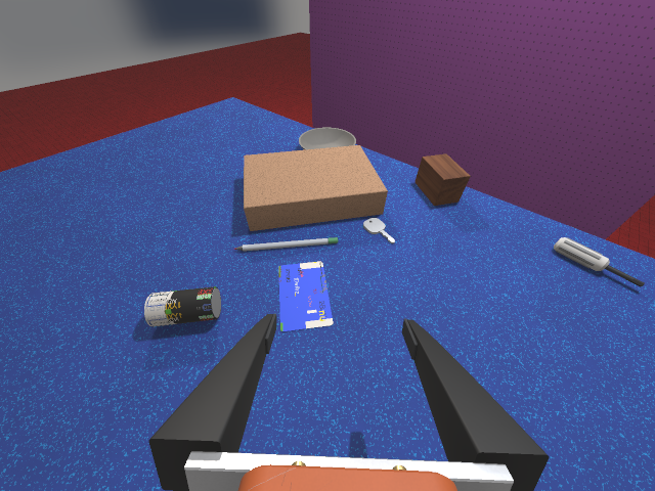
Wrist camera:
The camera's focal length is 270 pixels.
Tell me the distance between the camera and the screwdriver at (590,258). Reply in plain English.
32.3 cm from the camera.

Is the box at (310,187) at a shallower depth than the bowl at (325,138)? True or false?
true

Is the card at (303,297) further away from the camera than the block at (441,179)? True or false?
false

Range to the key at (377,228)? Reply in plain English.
Depth: 37.1 cm.

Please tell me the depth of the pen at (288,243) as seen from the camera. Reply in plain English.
I'd say 34.5 cm.

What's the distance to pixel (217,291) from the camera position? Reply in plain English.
About 28.1 cm.

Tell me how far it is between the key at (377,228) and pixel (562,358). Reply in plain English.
About 23.3 cm apart.

